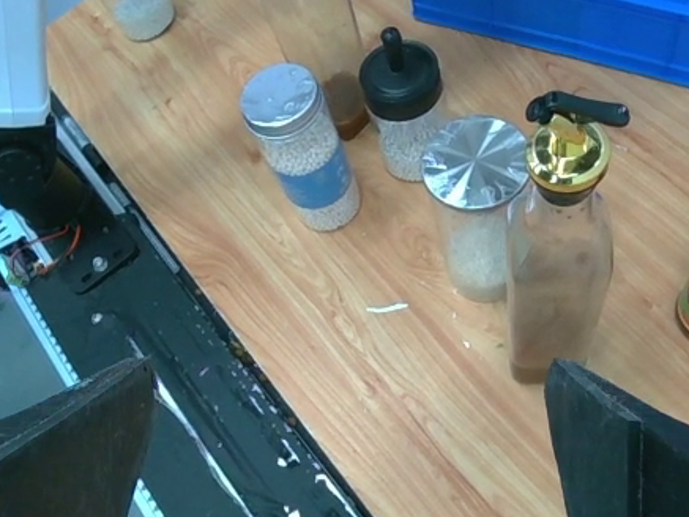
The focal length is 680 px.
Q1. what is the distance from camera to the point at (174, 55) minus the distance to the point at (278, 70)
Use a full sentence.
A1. The point at (174, 55) is more remote from the camera than the point at (278, 70) by 25.1 cm.

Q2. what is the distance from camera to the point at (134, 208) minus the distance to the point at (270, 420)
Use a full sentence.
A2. The point at (134, 208) is more remote from the camera than the point at (270, 420) by 13.3 cm.

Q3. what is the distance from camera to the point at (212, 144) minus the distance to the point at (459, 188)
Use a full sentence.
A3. The point at (212, 144) is more remote from the camera than the point at (459, 188) by 26.7 cm.

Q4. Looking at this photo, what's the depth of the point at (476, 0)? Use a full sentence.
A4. The point at (476, 0) has a depth from the camera of 62.2 cm.

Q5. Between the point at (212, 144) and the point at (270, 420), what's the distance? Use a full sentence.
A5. Measured point to point, the point at (212, 144) and the point at (270, 420) are 28.7 cm apart.

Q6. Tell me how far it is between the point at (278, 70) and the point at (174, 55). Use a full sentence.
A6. In the real scene, the point at (278, 70) and the point at (174, 55) are separated by 29.7 cm, point to point.

